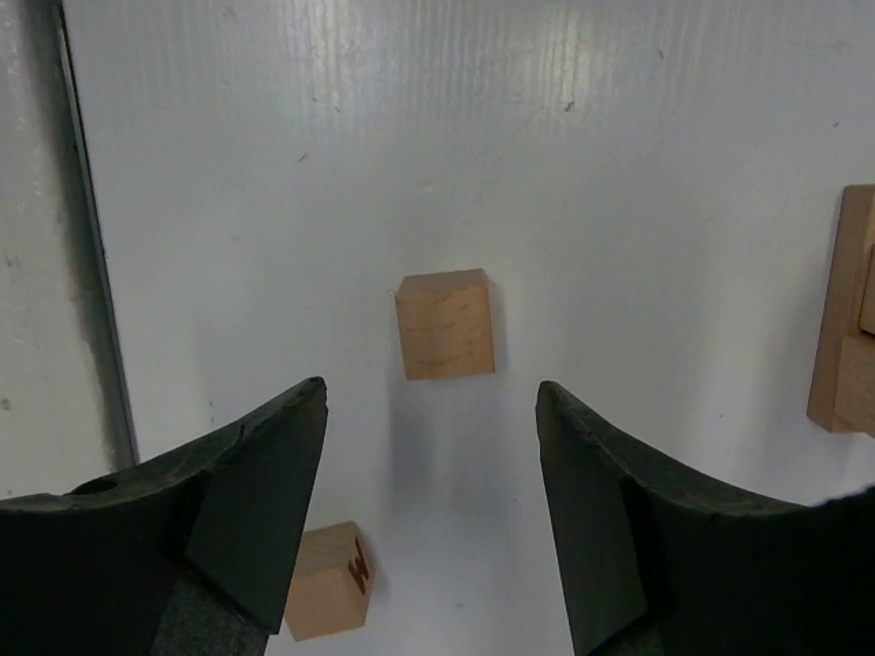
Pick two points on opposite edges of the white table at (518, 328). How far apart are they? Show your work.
Physical size ≈ 26.8 cm
Endpoints: (119, 328), (818, 328)
Size in the image = 818 - 119 = 699 px
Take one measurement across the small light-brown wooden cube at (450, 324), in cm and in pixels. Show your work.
Physical size ≈ 3.0 cm
Endpoints: (399, 330), (491, 320)
Size in the image = √((491 - 399)² + (330 - 320)²) = 93 px
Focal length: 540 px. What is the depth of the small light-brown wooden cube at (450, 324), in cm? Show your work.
Distance from the camera = focal length × physical size / size in the image = 540 × 3.0 / 93 = 17.4 cm
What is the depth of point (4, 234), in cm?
19.3
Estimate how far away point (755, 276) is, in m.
0.20
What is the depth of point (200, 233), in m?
0.20
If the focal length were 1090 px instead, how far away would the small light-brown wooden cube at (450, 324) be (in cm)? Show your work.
Distance from the camera = focal length × physical size / size in the image = 1090 × 3.0 / 93 = 35.2 cm
